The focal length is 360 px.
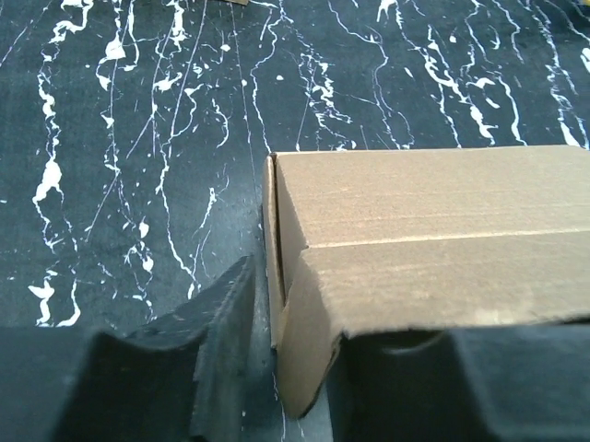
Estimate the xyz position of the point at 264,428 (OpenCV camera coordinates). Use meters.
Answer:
(-0.012, 0.105, 0.184)

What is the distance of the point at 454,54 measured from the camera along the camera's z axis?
294 mm

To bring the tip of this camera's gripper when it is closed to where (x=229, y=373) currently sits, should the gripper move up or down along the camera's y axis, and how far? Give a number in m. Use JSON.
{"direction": "down", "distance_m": 0.020}

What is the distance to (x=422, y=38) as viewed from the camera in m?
0.297

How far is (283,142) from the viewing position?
0.247 meters

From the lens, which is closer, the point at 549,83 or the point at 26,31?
the point at 26,31

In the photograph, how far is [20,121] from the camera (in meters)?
0.234

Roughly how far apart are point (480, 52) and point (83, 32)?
31.4 centimetres

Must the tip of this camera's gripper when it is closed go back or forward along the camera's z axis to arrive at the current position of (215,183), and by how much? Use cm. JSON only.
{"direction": "forward", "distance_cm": 8.2}

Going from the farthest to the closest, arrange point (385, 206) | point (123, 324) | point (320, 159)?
point (123, 324)
point (320, 159)
point (385, 206)

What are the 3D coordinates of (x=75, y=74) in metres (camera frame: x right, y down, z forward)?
(-0.150, -0.105, 0.251)

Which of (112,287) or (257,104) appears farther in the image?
(257,104)

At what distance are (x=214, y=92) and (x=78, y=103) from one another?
91 millimetres

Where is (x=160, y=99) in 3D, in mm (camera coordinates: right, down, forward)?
(-89, -86, 250)

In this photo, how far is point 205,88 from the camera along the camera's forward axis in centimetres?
25.7

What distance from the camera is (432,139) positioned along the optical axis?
261 millimetres

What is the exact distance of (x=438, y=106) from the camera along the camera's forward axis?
27.2 centimetres

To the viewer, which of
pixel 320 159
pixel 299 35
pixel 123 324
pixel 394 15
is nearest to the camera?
pixel 320 159

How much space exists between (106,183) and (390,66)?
8.84 inches

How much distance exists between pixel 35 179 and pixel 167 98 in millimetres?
98

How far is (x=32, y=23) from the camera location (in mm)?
263

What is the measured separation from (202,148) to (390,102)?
14.2 centimetres

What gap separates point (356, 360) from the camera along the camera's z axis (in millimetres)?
68

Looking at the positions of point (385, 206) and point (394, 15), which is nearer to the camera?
point (385, 206)

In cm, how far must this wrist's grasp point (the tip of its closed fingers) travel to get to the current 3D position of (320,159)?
5.5

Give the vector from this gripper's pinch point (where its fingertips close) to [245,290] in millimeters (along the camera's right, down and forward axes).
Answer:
(-13, 5, -23)

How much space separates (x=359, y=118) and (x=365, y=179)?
126 mm
